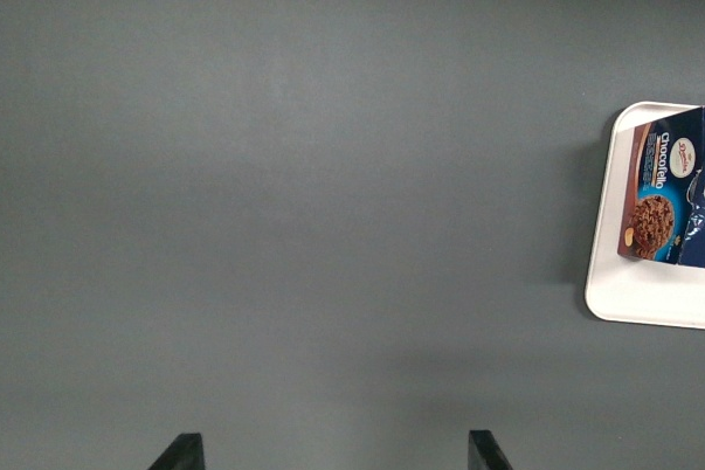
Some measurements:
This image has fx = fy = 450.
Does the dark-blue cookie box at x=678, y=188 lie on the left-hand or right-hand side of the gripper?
right

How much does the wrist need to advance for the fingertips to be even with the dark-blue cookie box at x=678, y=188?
approx. 27.1 centimeters

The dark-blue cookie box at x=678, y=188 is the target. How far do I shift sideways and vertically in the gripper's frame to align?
30.3 centimeters right, 9.9 centimeters up

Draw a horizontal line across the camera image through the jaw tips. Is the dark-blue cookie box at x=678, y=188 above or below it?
above

